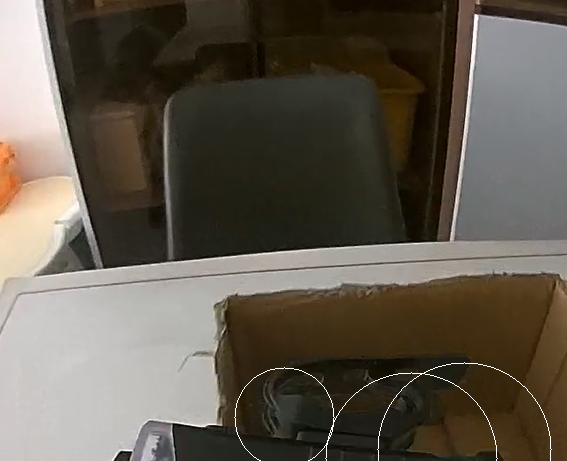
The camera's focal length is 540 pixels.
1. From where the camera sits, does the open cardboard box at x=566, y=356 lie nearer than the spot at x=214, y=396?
Yes
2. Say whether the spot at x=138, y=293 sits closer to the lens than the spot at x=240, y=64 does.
Yes
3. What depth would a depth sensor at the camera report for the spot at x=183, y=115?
87.2 centimeters
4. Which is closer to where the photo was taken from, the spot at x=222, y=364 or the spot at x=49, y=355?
The spot at x=222, y=364
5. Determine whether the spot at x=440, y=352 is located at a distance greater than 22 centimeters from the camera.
Yes
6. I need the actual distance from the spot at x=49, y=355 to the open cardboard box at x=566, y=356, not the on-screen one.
48.0 centimeters
